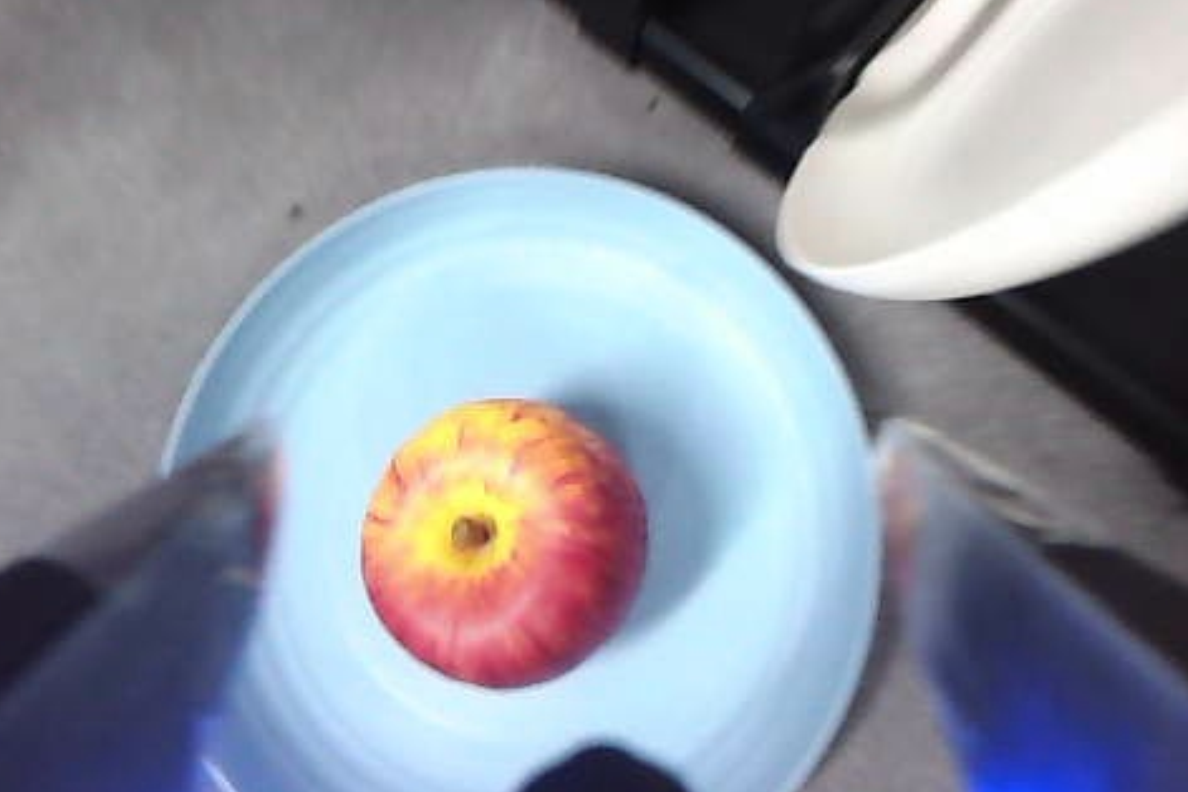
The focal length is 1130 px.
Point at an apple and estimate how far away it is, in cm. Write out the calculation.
Position in the image: (503, 543)
Opposite edges: (401, 643), (604, 440)
Size in pixels = sqrt((604 - 401)^2 + (643 - 440)^2) = 287 px
Actual size ≈ 6.6 cm
Depth = focal length * actual size / size in pixels = 1130 * 6.6 / 287 = 26.0 cm
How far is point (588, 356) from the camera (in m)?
0.339
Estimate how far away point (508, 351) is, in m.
0.343
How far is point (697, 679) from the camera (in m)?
0.311
